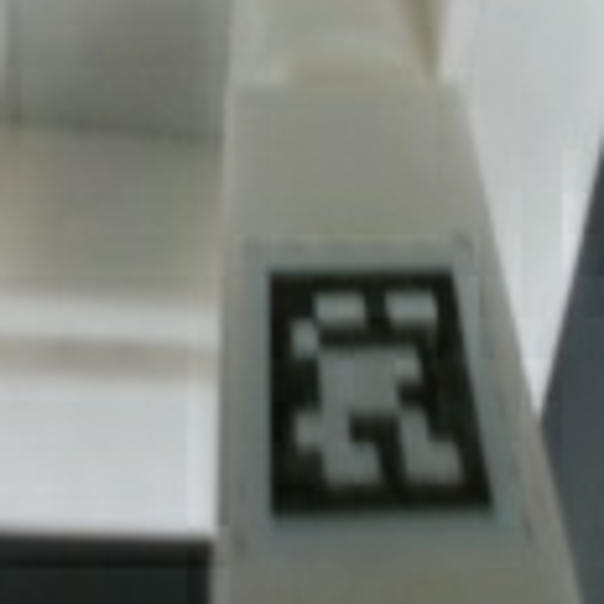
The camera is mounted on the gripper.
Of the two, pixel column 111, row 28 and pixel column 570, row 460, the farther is pixel column 570, row 460.
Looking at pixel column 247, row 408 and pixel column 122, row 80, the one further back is pixel column 122, row 80.
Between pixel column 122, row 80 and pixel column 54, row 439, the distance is 36 mm.
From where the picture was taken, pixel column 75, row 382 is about 130 mm away.
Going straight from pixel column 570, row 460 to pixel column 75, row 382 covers 111 mm.
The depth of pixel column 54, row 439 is 134 mm.
